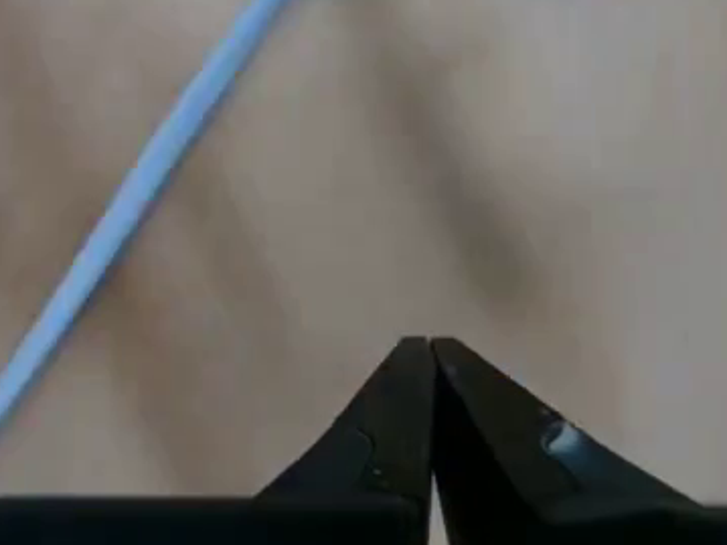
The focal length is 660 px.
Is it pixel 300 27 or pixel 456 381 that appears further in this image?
pixel 300 27

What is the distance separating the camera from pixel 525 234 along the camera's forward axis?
0.115m

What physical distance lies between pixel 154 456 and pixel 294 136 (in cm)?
6.3

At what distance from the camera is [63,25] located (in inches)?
4.08

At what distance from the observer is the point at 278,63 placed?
107 millimetres

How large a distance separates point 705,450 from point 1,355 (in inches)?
5.15

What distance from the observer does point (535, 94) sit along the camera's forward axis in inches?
4.33

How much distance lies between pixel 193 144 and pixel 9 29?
34 millimetres

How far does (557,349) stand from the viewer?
0.120 metres

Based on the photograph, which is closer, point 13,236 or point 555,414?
point 555,414

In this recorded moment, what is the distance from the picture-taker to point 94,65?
0.346 feet

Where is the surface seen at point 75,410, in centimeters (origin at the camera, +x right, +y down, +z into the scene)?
(-5.1, 2.4, 11.8)

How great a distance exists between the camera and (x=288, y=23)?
0.105m

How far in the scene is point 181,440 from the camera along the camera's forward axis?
0.120 meters

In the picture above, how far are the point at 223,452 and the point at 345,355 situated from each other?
2.9cm

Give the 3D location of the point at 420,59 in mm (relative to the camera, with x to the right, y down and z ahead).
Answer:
(9, -35, 108)
